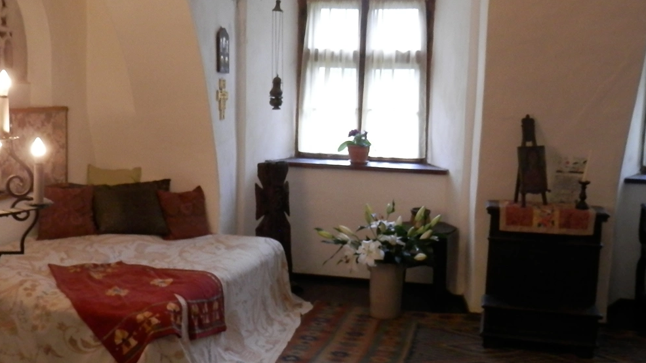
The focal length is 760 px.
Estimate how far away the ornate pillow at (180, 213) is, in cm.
519.3
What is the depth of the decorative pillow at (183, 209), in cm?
519.3
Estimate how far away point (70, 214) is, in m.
5.013
